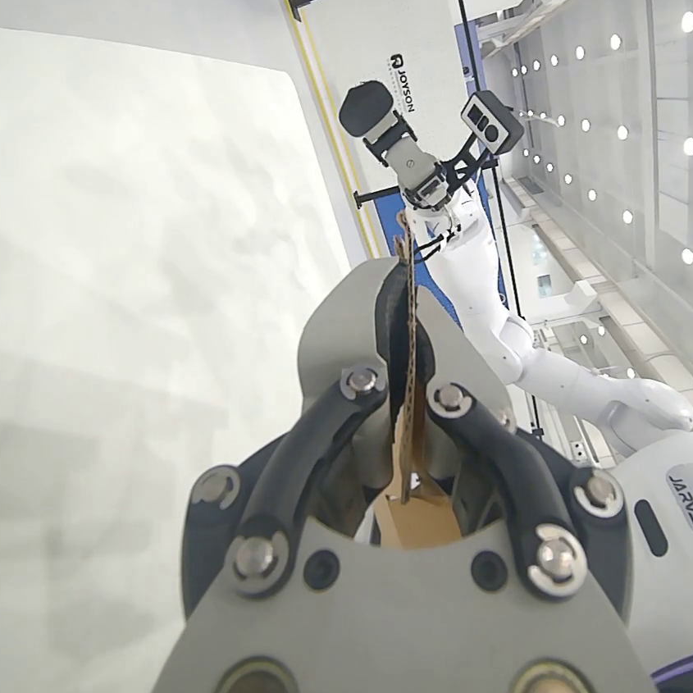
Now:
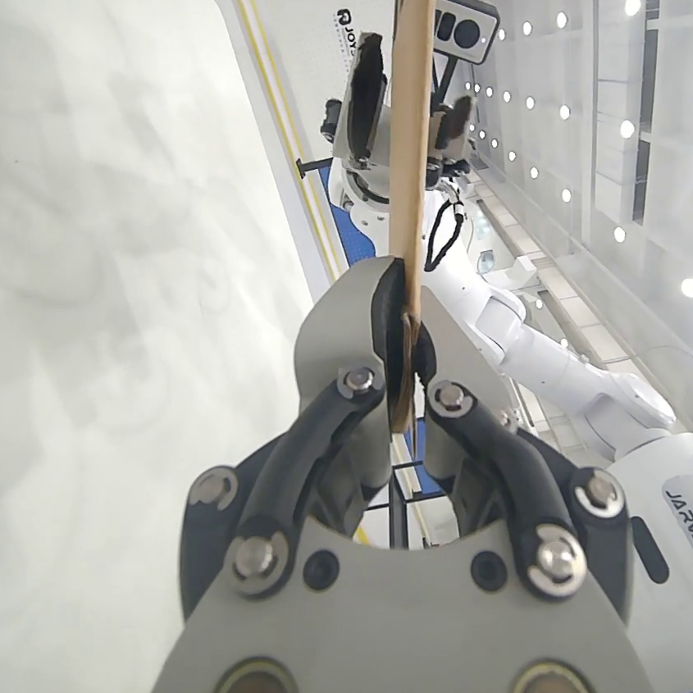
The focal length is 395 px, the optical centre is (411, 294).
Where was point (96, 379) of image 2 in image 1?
[207, 341]
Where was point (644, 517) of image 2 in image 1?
[648, 498]
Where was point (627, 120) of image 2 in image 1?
[691, 137]
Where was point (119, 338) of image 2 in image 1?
[221, 317]
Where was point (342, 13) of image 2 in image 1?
[395, 58]
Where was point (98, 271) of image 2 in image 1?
[210, 271]
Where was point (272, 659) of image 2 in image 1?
on the gripper
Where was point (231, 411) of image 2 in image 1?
[294, 386]
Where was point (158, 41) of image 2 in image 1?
[248, 109]
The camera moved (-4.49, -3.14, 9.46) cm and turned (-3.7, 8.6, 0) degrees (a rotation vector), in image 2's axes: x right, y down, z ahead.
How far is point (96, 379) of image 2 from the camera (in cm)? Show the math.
Match in image 1: (207, 341)
Lens distortion: too large to triangulate
Depth: about 23.5 cm
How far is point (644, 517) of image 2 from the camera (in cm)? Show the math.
Match in image 1: (648, 498)
Lens distortion: too large to triangulate
Depth: about 42.5 cm
